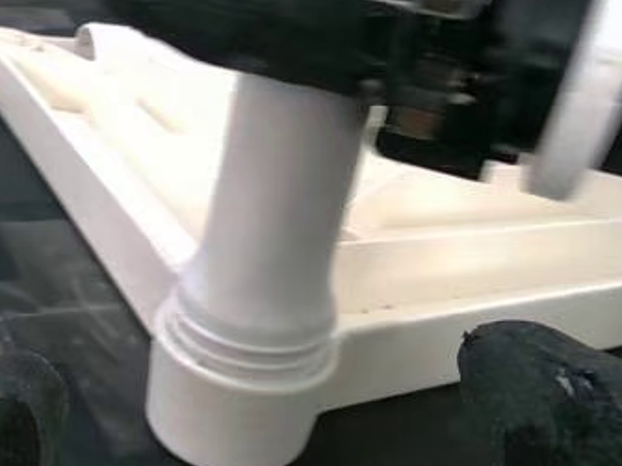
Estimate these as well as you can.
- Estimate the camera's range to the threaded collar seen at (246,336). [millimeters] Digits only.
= 211
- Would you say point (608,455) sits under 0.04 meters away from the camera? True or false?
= false
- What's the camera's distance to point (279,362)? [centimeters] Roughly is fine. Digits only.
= 21
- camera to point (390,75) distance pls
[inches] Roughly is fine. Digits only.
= 6
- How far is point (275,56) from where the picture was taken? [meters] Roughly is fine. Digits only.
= 0.16
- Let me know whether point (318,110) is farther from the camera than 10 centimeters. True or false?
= true
